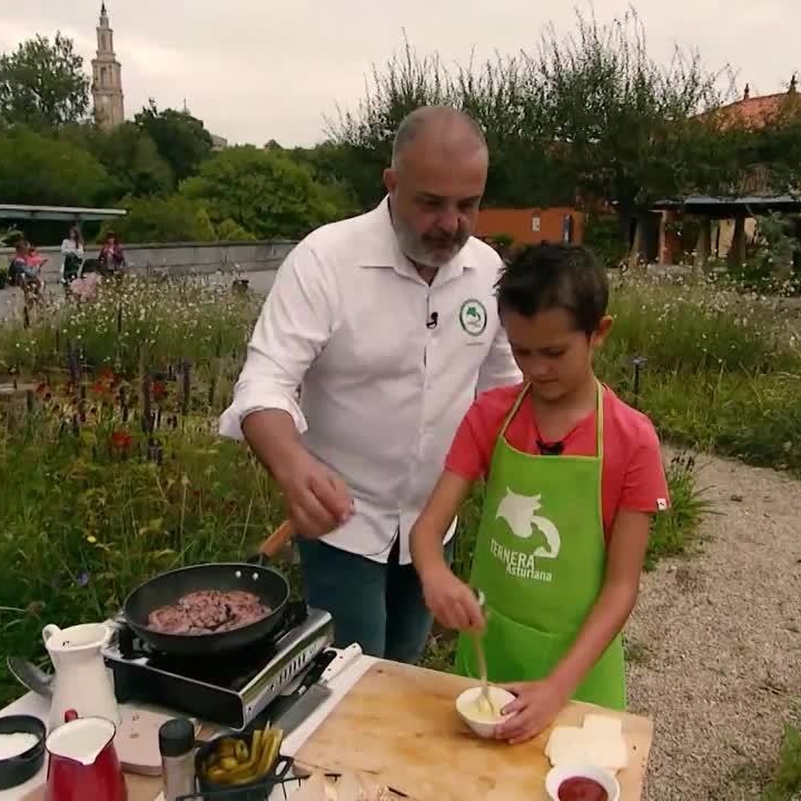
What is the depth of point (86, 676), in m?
1.376
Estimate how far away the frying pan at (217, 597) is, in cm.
159.0
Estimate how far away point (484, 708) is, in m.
1.506
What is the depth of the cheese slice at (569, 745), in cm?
142.6
